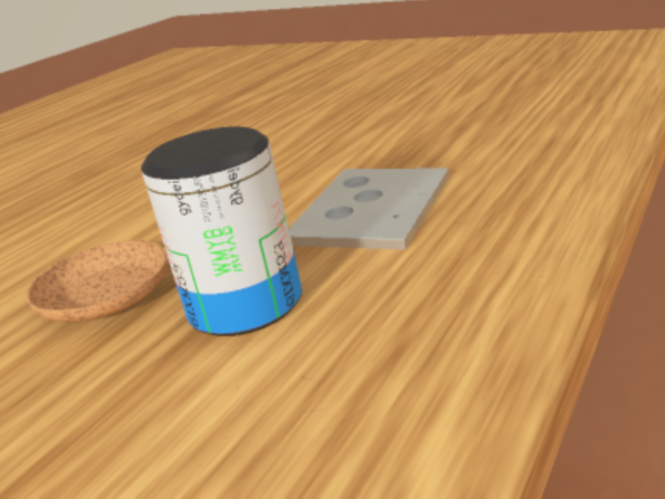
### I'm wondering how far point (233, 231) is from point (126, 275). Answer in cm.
15.9

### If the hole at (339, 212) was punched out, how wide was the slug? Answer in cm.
2.2

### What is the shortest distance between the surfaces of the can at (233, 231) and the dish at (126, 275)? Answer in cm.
2.9

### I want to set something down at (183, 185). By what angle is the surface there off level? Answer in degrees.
88

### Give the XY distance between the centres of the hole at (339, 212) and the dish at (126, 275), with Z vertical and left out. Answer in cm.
17.6

